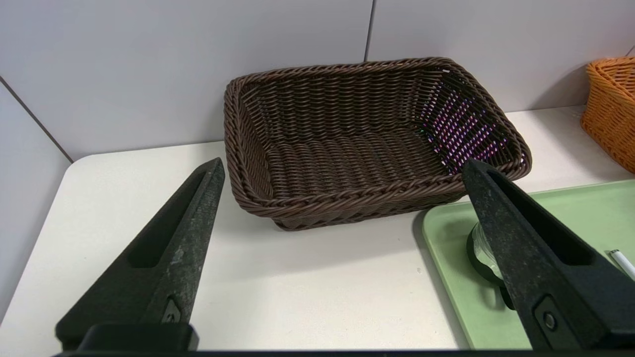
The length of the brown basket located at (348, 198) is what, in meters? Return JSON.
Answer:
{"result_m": 0.299}
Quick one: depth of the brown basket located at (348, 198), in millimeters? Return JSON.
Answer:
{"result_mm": 280}
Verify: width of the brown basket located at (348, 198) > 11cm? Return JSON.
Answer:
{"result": true}
